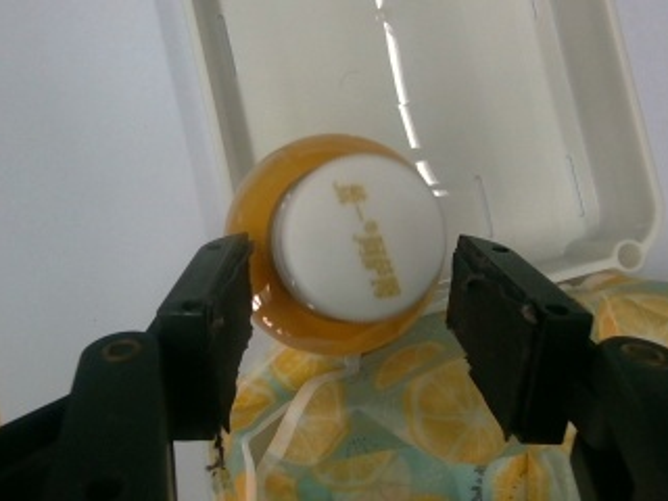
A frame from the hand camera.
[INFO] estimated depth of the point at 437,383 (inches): 7.0
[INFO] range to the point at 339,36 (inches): 9.8
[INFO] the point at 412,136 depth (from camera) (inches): 9.9
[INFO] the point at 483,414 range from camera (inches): 6.8
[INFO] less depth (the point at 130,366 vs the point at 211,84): point at 130,366
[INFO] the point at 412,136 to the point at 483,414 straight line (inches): 5.8
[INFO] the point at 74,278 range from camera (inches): 9.1
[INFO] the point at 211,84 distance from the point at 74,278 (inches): 4.9
